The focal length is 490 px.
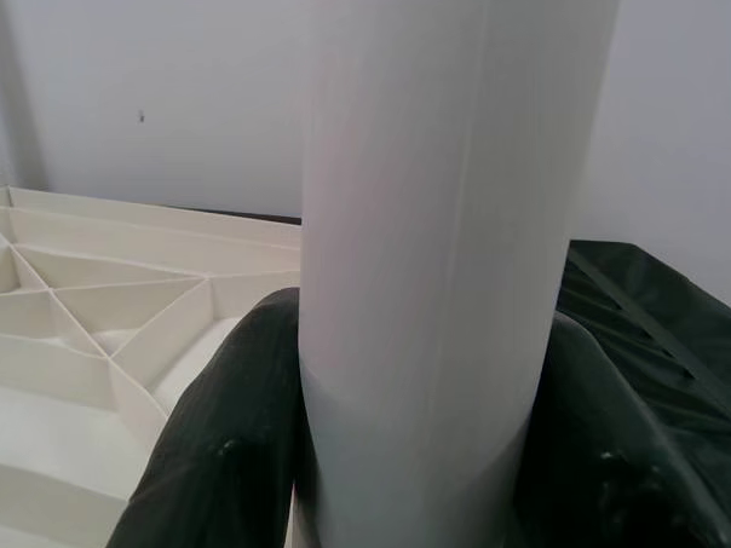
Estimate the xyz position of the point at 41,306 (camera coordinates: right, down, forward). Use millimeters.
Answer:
(-215, 21, 318)

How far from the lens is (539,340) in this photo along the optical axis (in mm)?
61

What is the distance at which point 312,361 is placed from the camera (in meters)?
0.062

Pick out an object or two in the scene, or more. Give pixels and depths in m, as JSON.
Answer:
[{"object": "leg", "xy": [443, 221], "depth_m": 0.054}]

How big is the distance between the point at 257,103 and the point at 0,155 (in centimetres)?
28.8

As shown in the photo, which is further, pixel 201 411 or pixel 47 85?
pixel 47 85

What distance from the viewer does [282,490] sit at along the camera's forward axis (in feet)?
0.192

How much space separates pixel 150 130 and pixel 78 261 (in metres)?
0.239

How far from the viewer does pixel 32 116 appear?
0.527 metres

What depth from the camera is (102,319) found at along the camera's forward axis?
321 millimetres

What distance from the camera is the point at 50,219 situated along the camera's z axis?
468mm

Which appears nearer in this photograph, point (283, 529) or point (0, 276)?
point (283, 529)

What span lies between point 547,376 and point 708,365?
288 millimetres

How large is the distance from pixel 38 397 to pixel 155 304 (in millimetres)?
91

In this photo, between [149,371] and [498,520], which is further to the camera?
[149,371]

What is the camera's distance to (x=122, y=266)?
0.365 meters

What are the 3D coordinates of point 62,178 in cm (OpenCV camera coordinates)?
(-35.3, -11.1, 55.4)

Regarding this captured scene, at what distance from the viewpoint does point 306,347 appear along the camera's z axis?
0.063m
